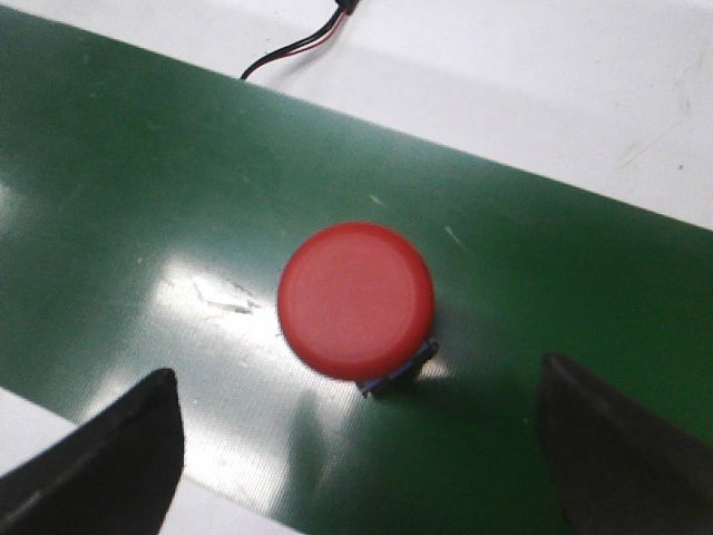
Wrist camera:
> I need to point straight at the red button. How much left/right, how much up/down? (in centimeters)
left by 0.3 centimeters, up by 2.2 centimeters
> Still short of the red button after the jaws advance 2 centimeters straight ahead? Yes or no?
no
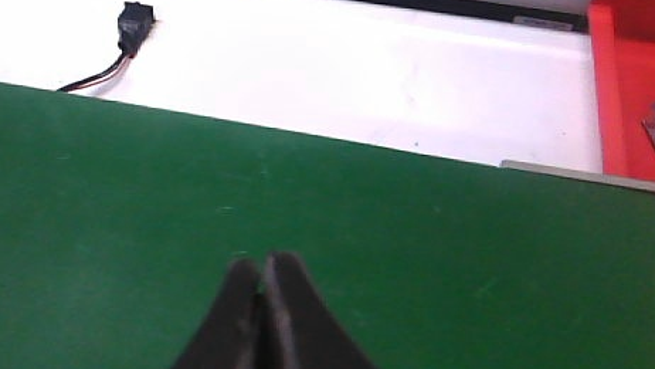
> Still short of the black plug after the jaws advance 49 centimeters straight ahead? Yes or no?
no
